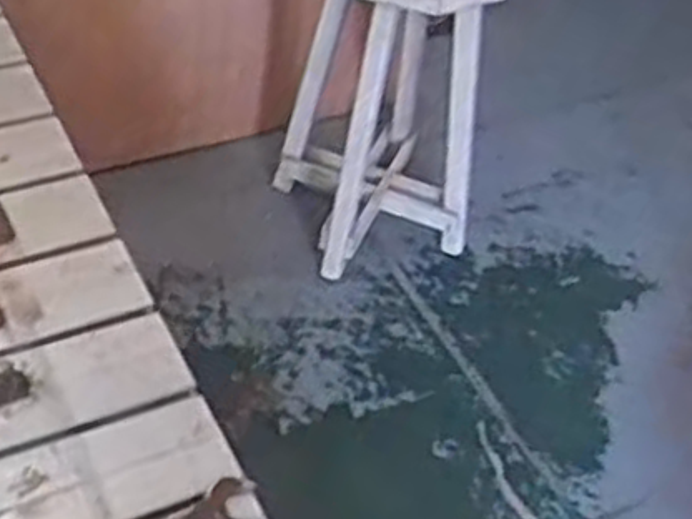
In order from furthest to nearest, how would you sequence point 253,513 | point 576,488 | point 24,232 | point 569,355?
point 569,355 > point 576,488 > point 24,232 > point 253,513

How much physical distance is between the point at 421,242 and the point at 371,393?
36.4cm

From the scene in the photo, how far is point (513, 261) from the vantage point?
7.221 feet

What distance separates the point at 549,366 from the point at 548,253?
0.972 ft

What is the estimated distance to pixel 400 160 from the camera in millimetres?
2144

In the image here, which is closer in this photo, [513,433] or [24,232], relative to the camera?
[24,232]

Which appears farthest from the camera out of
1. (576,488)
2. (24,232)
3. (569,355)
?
(569,355)

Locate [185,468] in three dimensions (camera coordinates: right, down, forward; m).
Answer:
(-0.129, 0.167, 0.884)

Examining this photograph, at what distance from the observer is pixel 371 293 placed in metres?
2.066

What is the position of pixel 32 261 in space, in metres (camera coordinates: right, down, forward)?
(-0.292, 0.002, 1.012)

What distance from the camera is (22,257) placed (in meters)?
1.015

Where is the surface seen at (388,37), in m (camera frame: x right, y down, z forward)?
(0.066, -0.350, 1.738)

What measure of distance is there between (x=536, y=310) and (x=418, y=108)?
43.5cm

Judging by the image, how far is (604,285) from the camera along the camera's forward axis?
219.3 cm

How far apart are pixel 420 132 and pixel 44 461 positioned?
4.469 feet

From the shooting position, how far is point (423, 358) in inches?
78.27

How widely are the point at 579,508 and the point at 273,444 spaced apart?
504 mm

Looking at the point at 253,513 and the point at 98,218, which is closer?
the point at 253,513

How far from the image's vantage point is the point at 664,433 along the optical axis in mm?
1950

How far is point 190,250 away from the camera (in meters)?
2.014

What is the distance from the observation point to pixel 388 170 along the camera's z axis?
2150mm

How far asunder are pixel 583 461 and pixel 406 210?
574 millimetres

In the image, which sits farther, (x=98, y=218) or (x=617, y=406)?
(x=617, y=406)
